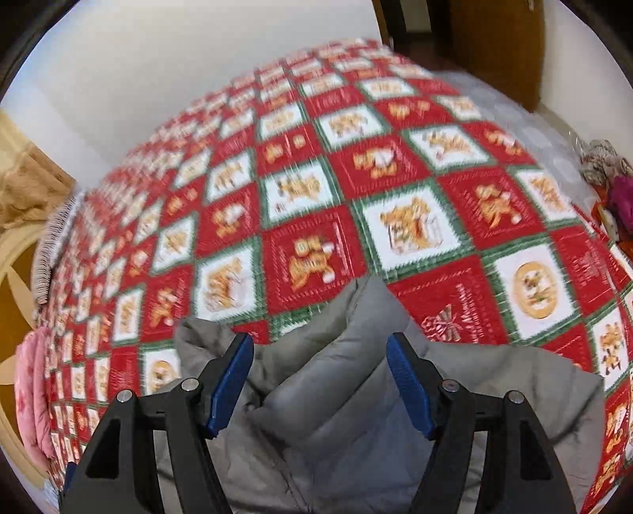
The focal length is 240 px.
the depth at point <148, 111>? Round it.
41 inches.
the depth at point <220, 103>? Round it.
21 inches.
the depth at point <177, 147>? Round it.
19 inches.
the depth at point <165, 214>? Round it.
14 inches.
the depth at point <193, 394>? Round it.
3 inches.
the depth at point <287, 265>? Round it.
9 inches.
